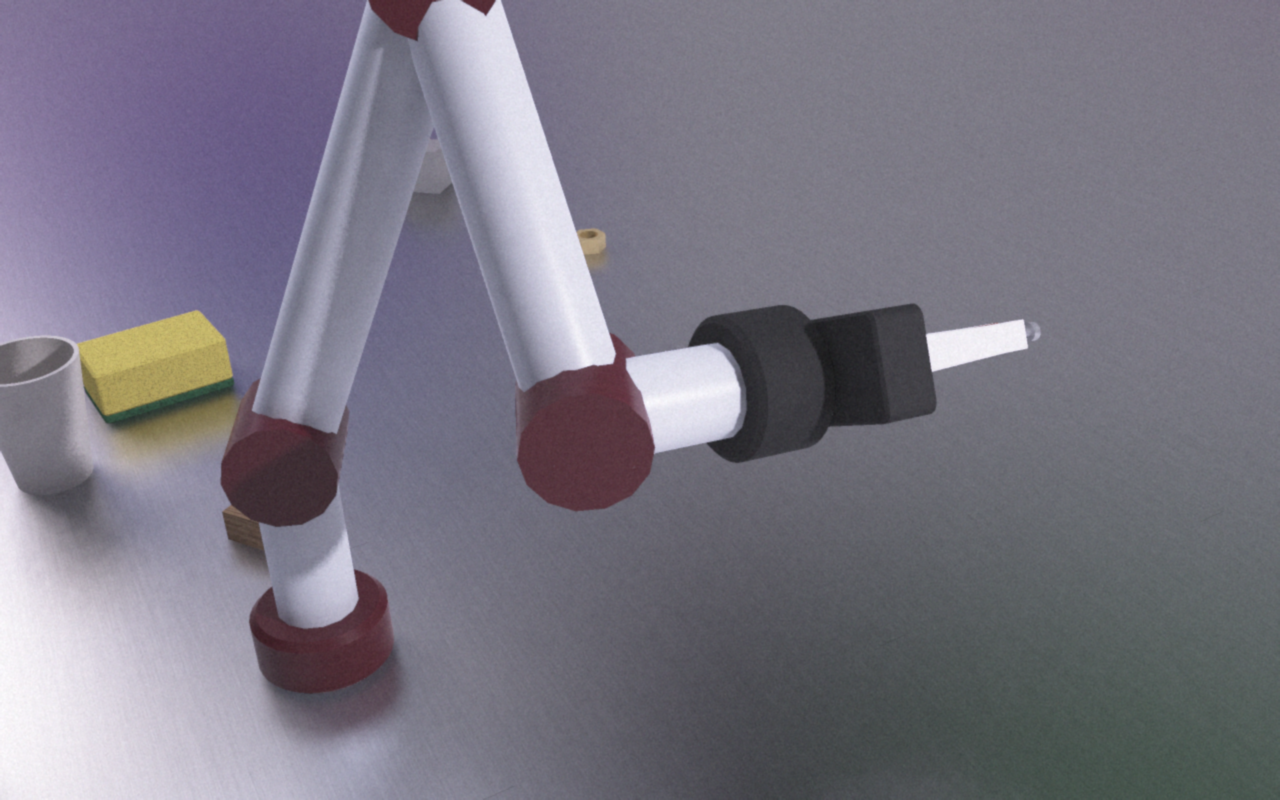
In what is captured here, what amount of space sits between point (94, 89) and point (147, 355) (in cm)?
87.1

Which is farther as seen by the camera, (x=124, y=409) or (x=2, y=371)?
(x=124, y=409)

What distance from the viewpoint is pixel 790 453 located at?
933mm

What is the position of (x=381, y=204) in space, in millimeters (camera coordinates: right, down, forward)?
(-116, -88, 626)

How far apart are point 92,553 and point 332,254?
34.4cm

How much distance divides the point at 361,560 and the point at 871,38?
1196mm

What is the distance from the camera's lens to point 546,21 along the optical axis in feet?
6.341

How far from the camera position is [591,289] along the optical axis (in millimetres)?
591

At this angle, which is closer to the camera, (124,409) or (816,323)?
(816,323)

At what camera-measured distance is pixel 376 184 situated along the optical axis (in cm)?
62.1

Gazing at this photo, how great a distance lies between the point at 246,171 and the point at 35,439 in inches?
24.20

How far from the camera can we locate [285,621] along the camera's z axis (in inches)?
29.16

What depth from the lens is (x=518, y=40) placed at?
6.080ft

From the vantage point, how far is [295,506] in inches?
27.08

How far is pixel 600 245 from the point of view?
1233 mm

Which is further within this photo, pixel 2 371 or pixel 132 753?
pixel 2 371

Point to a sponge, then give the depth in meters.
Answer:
(154,366), 1.005 meters

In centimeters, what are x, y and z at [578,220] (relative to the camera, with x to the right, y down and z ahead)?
(-5.7, -16.7, 130.2)

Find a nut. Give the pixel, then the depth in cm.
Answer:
(591,241), 122.6 cm
